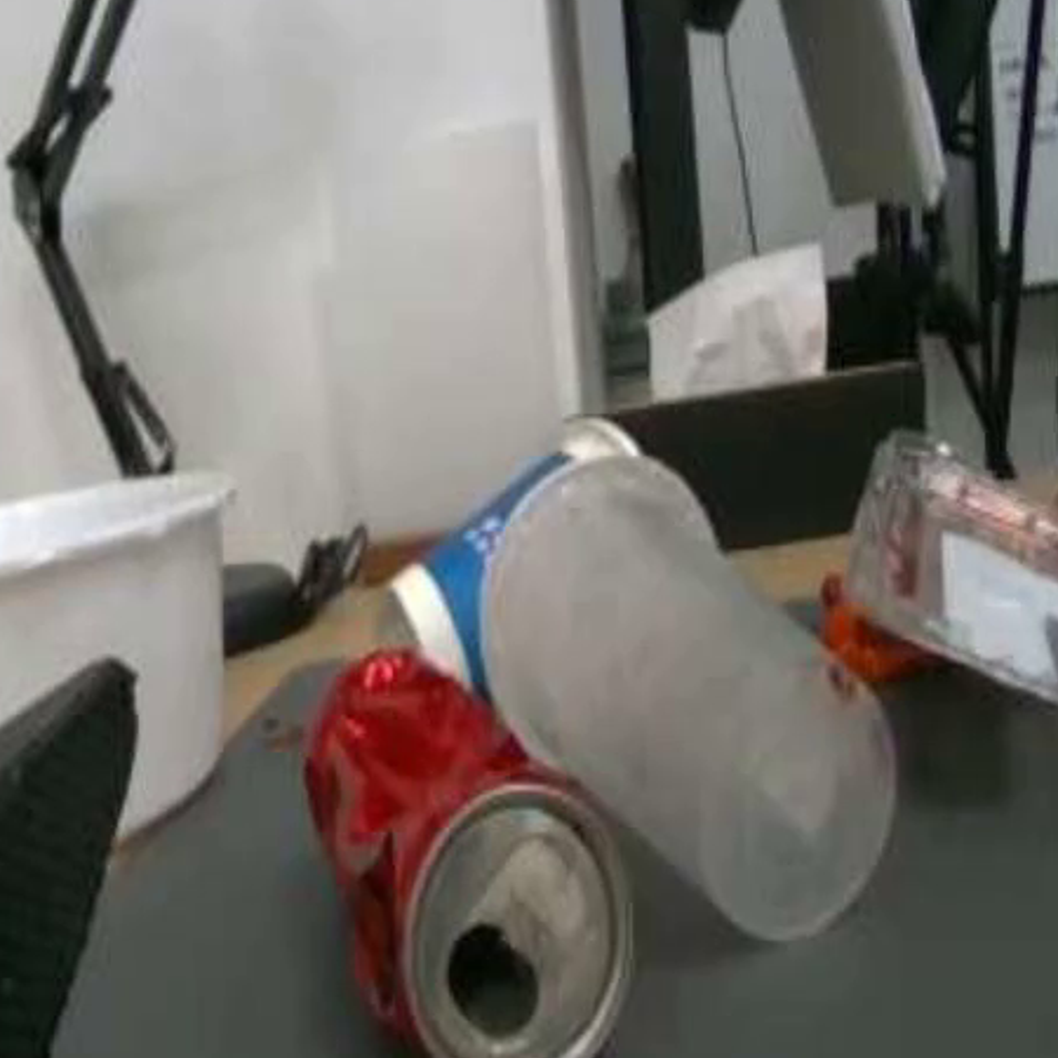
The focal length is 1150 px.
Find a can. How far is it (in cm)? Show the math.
Position in the image: (478, 866)
Opposite edges: (360, 987), (552, 771)
Apparent size = √((552 - 360)² + (987 - 771)²) = 289 px
Real size ≈ 6.4 cm
Distance from the camera = focal length · real size / apparent size = 1150 · 6.4 / 289 = 25.5 cm
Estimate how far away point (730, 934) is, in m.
0.301
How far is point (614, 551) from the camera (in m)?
0.358
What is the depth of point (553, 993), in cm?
25.3
